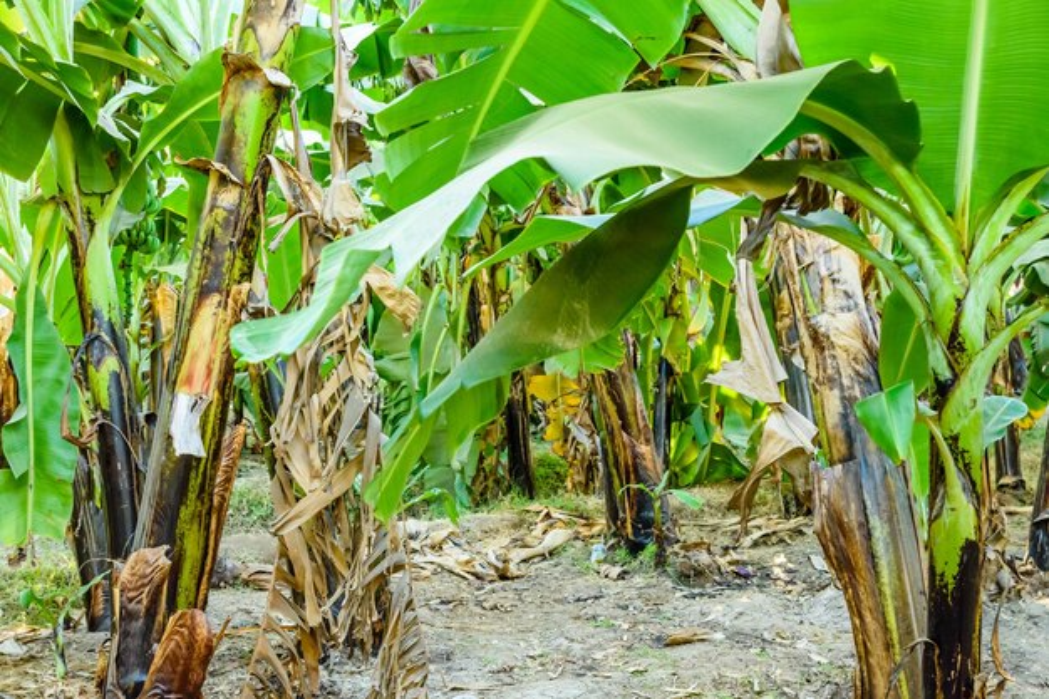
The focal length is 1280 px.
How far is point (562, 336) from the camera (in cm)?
312.6
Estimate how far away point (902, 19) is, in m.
2.879
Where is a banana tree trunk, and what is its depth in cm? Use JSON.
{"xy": [103, 356], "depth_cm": 408.5}
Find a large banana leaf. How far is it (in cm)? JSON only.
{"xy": [609, 148], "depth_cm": 252.8}
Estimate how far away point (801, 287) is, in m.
3.708
